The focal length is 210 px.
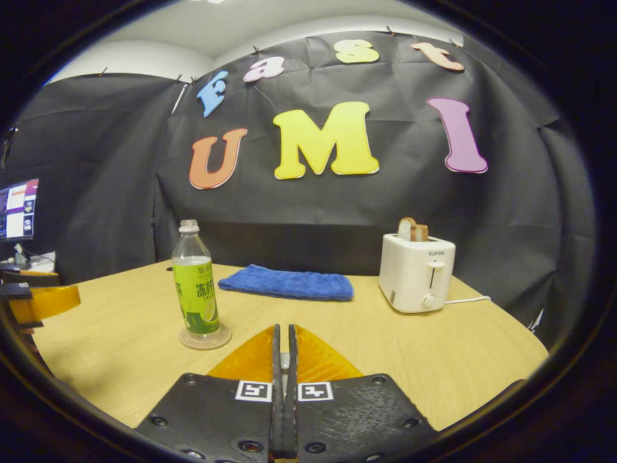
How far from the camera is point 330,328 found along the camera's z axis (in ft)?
1.092

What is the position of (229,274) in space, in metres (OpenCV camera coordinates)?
(-0.266, 0.164, 0.641)

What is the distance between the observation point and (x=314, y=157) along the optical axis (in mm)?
659

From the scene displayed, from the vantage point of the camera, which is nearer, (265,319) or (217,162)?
(265,319)

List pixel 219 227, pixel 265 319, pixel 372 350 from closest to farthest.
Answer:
pixel 372 350
pixel 265 319
pixel 219 227

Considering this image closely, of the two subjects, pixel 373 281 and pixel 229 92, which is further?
pixel 229 92

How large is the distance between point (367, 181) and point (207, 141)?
748mm

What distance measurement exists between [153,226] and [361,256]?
3.440 feet

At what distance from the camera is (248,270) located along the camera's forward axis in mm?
625

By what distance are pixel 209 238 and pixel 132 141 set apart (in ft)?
2.649

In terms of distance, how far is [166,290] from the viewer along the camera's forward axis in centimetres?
44.6

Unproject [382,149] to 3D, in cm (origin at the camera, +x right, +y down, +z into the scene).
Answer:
(23.9, -29.4, 57.8)

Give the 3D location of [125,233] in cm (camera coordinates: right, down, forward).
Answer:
(-90.6, 0.0, 71.7)

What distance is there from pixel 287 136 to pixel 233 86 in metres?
0.578

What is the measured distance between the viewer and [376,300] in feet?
1.484

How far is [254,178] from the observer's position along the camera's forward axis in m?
0.726

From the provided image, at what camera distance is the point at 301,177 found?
26.60 inches

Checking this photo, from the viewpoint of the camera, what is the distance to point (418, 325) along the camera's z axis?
311 millimetres

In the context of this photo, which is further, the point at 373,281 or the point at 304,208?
the point at 304,208

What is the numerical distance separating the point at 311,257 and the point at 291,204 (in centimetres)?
21.1

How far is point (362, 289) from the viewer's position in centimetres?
53.0

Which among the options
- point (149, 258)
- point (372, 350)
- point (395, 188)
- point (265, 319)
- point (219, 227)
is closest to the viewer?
point (372, 350)

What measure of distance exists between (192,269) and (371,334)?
312 mm
